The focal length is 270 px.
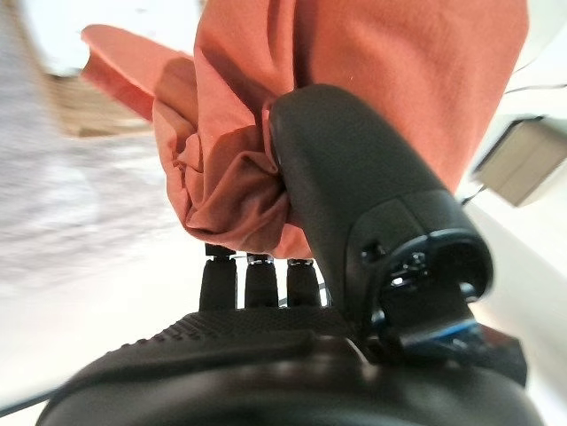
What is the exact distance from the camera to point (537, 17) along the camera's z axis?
47.0cm

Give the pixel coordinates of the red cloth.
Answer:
(354, 80)

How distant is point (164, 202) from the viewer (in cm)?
99.8
